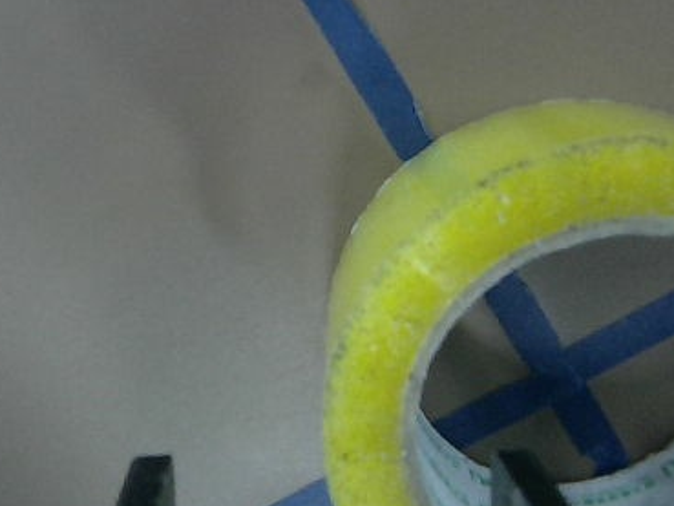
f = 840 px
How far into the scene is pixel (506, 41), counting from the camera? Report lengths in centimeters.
18.6 cm.

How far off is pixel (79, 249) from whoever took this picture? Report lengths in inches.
8.0 in.

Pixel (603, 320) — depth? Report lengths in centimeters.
20.7 cm.

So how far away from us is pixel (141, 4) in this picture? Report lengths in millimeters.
184 mm.

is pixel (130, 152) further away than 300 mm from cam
Nope.

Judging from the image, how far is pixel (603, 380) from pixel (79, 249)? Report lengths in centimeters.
13.0 cm.

